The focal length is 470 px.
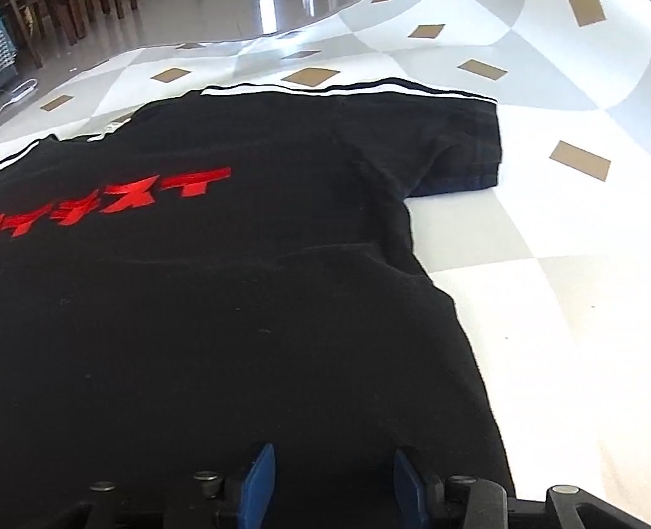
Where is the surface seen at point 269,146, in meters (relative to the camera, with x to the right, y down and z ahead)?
(-0.039, -0.083, 0.323)

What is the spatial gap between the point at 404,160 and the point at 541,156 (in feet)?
0.340

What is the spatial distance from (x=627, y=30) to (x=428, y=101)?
224 millimetres

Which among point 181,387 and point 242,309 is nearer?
point 181,387

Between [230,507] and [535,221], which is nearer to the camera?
[230,507]

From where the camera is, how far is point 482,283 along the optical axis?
0.220m

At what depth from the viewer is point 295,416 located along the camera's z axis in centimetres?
17.3

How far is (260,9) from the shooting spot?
2183 millimetres

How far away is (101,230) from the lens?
0.274 meters

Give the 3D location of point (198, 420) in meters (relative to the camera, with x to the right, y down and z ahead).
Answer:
(-0.051, 0.060, 0.174)

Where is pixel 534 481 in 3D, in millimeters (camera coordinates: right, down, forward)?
(79, 79, 151)

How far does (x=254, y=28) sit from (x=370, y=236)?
6.471 ft

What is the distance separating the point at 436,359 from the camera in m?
0.185

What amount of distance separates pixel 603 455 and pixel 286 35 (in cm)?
76.8

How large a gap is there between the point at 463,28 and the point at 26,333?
58.9 centimetres

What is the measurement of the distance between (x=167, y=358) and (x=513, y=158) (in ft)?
0.819

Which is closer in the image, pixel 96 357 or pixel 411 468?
pixel 411 468

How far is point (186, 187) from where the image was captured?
0.297m

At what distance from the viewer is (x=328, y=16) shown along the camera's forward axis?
2.526ft

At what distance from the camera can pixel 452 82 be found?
1.330 feet

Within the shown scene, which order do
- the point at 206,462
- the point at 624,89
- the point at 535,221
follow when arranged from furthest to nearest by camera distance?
the point at 624,89, the point at 535,221, the point at 206,462

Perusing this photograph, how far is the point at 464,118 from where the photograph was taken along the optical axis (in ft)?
1.064

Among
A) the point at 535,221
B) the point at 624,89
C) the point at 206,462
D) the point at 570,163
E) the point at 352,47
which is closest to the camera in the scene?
the point at 206,462
